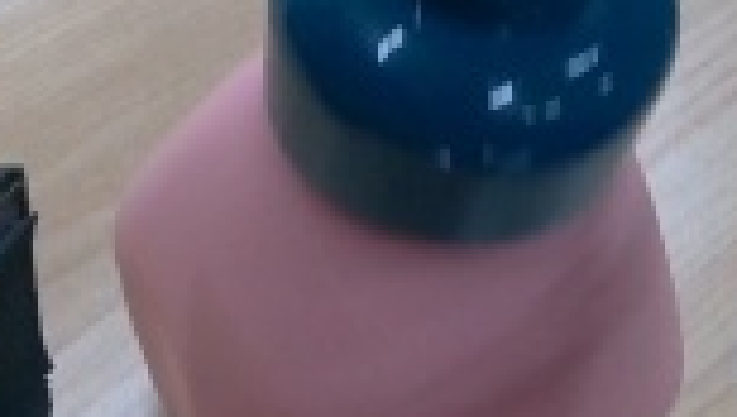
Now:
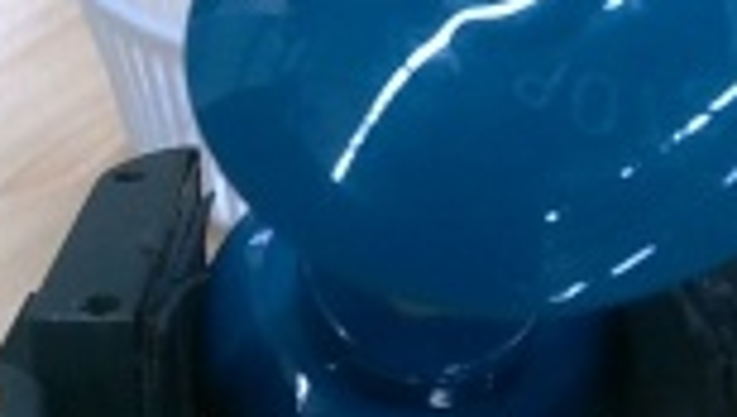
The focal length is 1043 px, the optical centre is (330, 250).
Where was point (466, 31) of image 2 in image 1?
out of view
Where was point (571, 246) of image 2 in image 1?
moved
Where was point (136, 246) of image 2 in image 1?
on the gripper
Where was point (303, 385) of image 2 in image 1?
moved
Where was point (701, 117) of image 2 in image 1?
out of view
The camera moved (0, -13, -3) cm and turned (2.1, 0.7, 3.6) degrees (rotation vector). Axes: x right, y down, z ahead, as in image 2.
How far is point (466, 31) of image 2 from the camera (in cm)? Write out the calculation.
Match in image 1: out of view, so can't triangulate
Depth ~ 6.3 cm
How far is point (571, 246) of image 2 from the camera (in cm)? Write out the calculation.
Match in image 1: it moved, so can't triangulate
Depth ~ 6.6 cm
